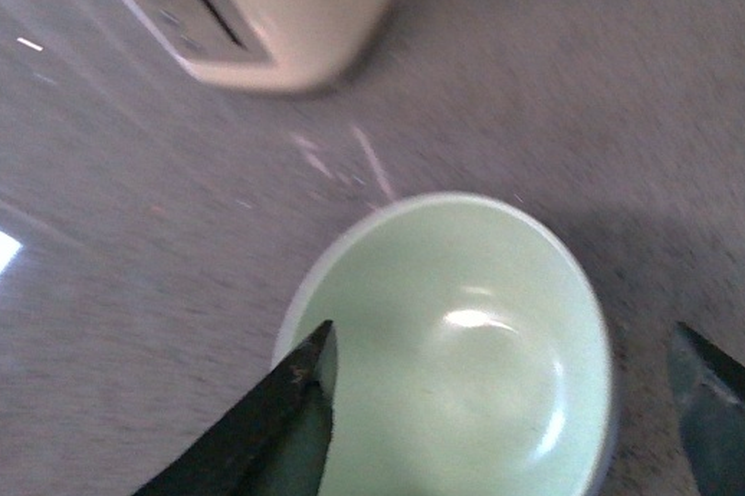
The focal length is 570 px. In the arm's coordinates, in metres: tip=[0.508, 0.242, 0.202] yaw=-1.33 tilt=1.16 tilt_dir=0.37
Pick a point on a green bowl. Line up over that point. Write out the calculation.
Green bowl: pixel (475, 434)
Spot straight below the gripper: (574, 495)
Gap right in the picture ≈ -0.041 m
Gap up in the picture ≈ 0.026 m
Picture right, in the arm's axes = (cos(yaw), sin(yaw)) = (cos(-1.33), sin(-1.33)) = (0.238, -0.971)
Picture up, in the arm's axes = (-sin(yaw), cos(yaw)) = (0.971, 0.238)
Move = gap right × picture right + gap up × picture up = -0.041 × (0.238, -0.971) + 0.026 × (0.971, 0.238) = (0.015, 0.046) m
Goal = tip + move = (0.508, 0.242) + (0.015, 0.046) = (0.523, 0.288) m
Length of the move = √(0.015² + 0.046²) = 0.048 m
Lined up before the move (within 0.02 m)? 0.048 ≥ 0.02, so no
